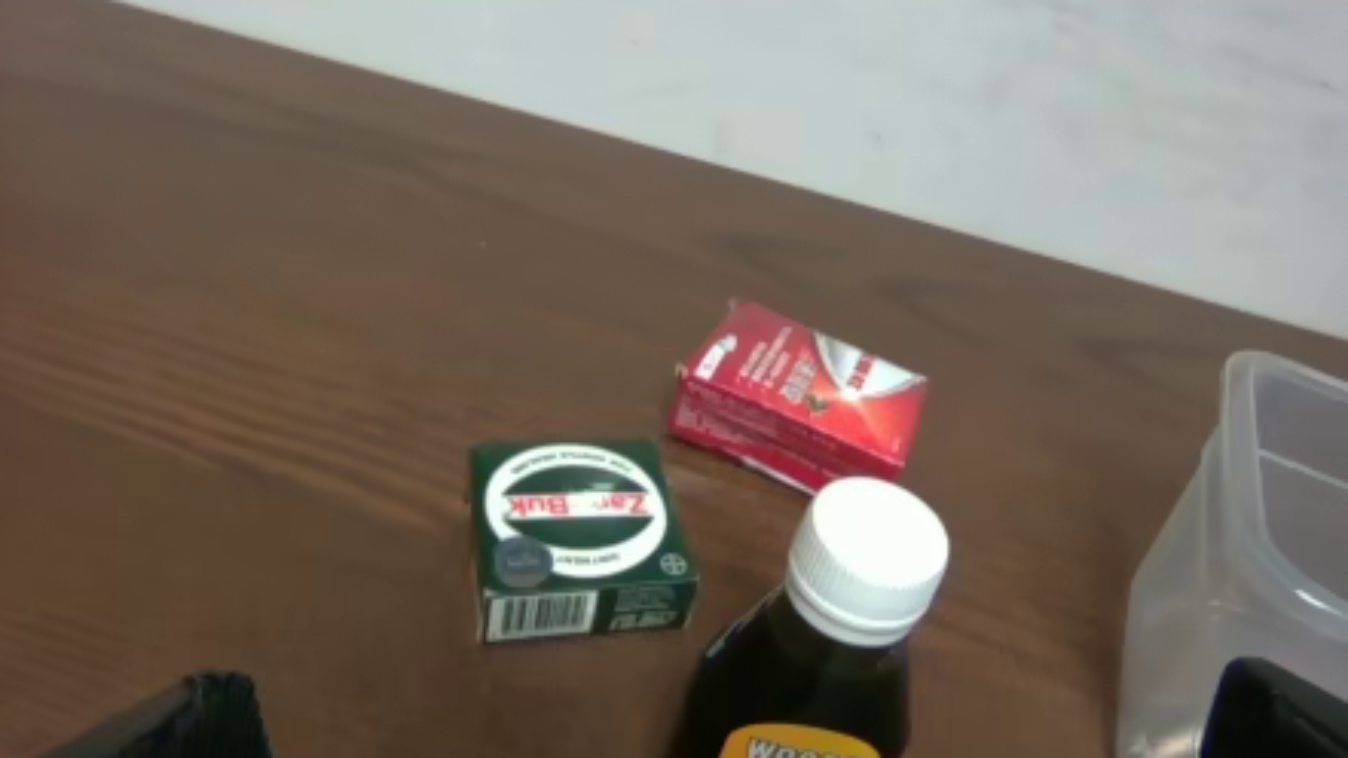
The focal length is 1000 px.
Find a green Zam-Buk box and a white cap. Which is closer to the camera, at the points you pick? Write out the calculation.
Green Zam-Buk box: at (588, 573), depth ≈ 28.7 cm
White cap: at (872, 545), depth ≈ 19.5 cm
Comparison: 19.5 < 28.7
Closer to the camera: white cap
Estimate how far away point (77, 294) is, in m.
0.38
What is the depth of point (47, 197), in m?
0.42
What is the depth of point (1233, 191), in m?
0.56
